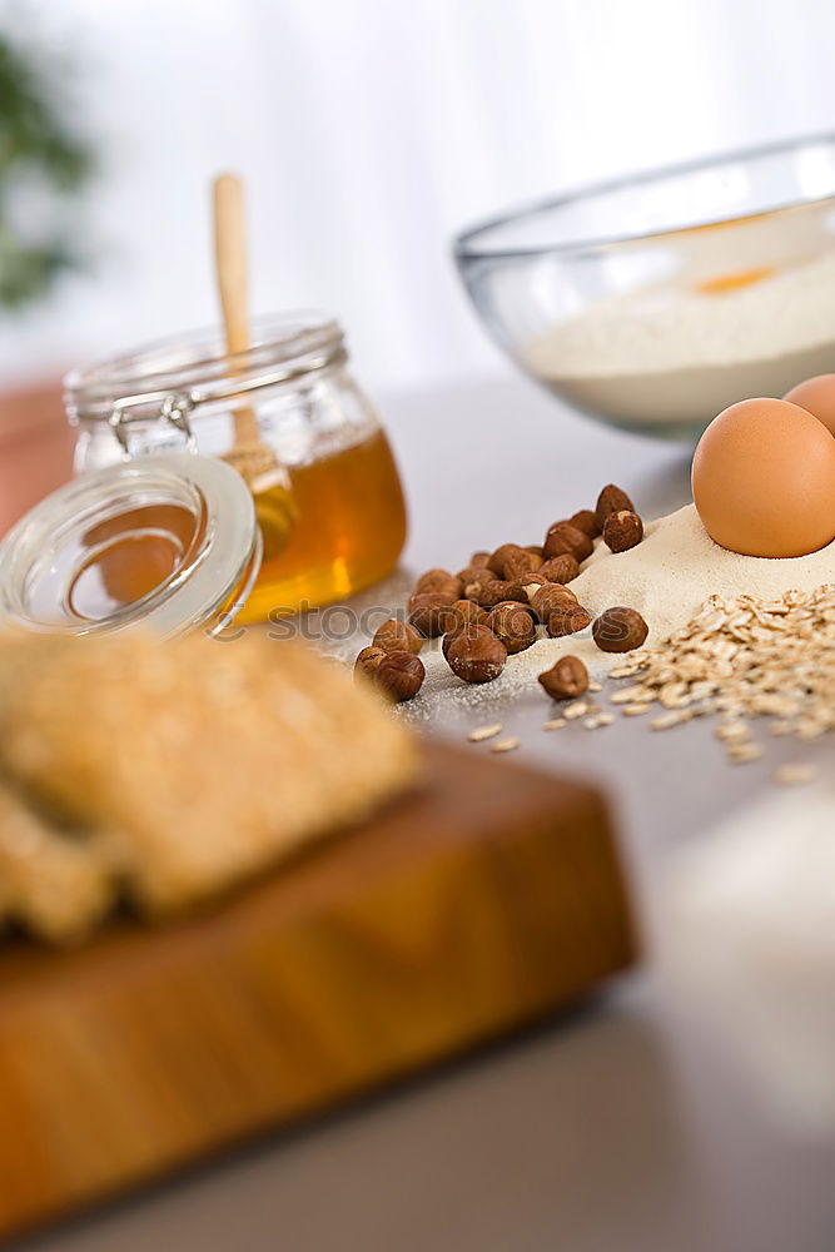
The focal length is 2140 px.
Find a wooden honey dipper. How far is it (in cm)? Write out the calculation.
Location: (235, 332)
Edge pixels: (220, 174), (273, 554)
Size in the image = √((273 − 220)² + (554 − 174)²) = 384 px
Actual size ≈ 12.3 cm
Depth = focal length × actual size ÷ size in the image = 2140 × 12.3 ÷ 384 = 68.5 cm
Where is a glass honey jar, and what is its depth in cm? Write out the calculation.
Location: (267, 443)
Edge pixels: (132, 353), (402, 546)
Size in the image = √((402 − 132)² + (546 − 353)²) = 332 px
Actual size ≈ 10.7 cm
Depth = focal length × actual size ÷ size in the image = 2140 × 10.7 ÷ 332 = 69.0 cm
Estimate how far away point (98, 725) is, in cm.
44.9
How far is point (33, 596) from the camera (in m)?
0.647
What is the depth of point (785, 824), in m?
0.488
